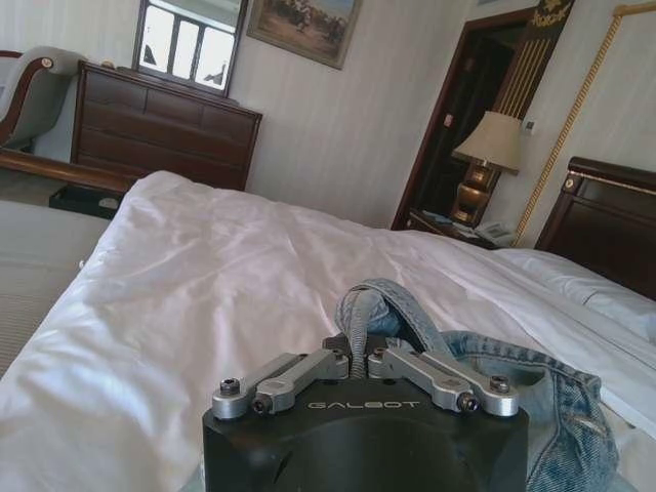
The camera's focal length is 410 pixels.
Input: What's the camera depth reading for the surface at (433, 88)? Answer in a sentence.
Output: From where the picture was taken, the surface at (433, 88) is about 3.78 m away.
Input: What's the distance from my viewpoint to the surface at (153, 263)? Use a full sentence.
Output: The distance between the camera and the surface at (153, 263) comes out to 0.79 m.
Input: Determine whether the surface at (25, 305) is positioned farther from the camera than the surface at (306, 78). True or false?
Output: False
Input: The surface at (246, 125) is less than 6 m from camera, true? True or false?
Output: True
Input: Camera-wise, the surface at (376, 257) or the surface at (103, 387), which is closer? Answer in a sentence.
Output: Of the surface at (376, 257) and the surface at (103, 387), the one in front from the camera's view is the surface at (103, 387).
